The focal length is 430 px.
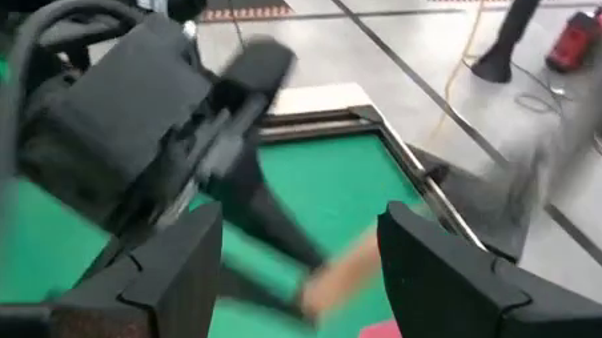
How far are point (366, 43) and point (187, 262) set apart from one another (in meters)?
3.298

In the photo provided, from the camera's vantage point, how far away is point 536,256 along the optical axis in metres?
1.935

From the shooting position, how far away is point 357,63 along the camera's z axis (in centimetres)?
295.1

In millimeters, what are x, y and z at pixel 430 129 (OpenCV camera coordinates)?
(720, -224, 2509)

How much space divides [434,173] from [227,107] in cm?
66.8

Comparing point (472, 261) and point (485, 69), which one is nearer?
point (472, 261)

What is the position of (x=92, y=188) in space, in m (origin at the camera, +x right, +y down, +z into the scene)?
(-0.081, 0.008, 0.163)

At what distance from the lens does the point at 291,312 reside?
0.186 metres

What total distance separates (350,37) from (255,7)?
80.3cm

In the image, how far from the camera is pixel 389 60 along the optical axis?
303.2 cm

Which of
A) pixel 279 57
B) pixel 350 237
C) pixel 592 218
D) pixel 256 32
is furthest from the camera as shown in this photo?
pixel 256 32

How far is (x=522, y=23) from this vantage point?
284.6 cm

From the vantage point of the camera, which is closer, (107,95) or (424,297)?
(424,297)

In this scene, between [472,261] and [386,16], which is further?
[386,16]

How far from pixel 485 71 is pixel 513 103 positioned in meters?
0.340

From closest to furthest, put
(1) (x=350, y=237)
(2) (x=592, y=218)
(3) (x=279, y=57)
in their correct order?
1. (3) (x=279, y=57)
2. (1) (x=350, y=237)
3. (2) (x=592, y=218)

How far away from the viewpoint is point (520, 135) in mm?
2616

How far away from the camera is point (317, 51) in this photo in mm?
2980

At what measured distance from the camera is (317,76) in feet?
8.990

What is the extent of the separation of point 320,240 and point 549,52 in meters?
3.455

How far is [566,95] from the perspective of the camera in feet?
9.972

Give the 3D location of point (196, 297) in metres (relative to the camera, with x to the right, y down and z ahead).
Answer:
(-0.020, 0.024, 0.081)

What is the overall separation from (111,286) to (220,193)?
0.130 metres
